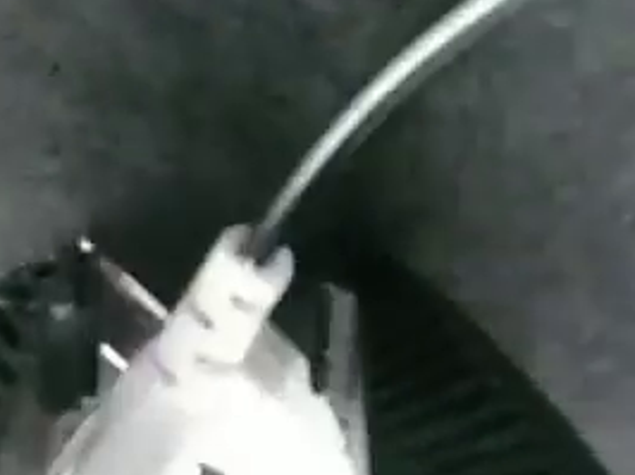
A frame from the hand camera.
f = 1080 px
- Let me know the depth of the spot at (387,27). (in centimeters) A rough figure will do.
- 9 centimeters or so.
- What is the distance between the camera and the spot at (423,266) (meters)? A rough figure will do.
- Maybe 0.12 meters.
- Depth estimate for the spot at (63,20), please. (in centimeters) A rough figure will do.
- Approximately 10 centimeters.
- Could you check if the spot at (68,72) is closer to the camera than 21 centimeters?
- Yes.
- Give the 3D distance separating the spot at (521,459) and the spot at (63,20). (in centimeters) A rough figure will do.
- Straight line: 6 centimeters.
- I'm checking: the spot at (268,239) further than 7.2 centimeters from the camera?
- Yes.
